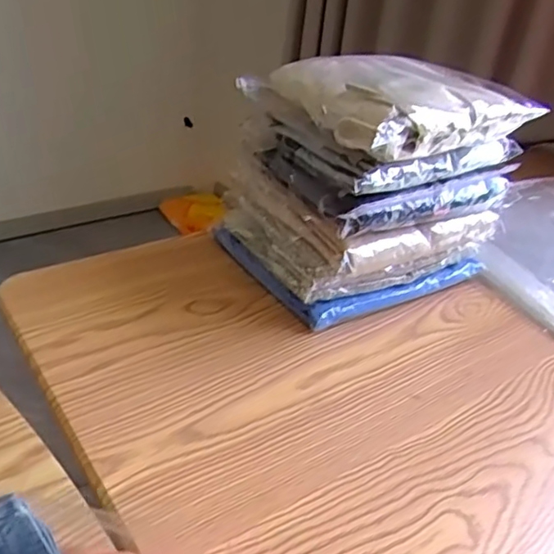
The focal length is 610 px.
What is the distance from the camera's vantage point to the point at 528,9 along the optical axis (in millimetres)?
1176

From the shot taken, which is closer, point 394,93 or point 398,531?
point 398,531

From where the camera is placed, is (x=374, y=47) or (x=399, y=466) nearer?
(x=399, y=466)

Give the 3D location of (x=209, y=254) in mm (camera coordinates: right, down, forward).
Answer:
(-89, -29, 809)

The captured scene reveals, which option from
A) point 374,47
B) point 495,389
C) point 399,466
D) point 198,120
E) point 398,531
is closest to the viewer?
point 398,531

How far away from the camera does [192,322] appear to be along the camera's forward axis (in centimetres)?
68.7

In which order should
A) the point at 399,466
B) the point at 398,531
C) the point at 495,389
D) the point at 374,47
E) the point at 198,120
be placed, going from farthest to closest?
the point at 198,120 > the point at 374,47 > the point at 495,389 > the point at 399,466 > the point at 398,531

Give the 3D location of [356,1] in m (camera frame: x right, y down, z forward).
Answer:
(0.201, -0.697, 1.530)

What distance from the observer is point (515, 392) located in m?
0.657

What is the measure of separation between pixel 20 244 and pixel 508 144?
6.161ft

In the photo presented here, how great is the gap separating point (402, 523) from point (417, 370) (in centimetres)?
20.0

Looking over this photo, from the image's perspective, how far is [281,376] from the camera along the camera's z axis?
24.81 inches

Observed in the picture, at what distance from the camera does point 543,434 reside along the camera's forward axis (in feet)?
2.002

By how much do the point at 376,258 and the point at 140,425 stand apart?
29.6 centimetres

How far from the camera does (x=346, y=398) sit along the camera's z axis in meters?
0.621

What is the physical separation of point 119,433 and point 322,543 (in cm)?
19.9

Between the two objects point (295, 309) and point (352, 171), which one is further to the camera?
point (295, 309)

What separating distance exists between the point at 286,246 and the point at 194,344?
15.4 centimetres

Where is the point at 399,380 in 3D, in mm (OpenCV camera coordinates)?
(130, 109, 652)

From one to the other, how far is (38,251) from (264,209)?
1.715 meters

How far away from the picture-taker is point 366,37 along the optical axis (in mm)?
1548

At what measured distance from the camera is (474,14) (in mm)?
1296

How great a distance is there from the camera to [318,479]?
0.528 meters
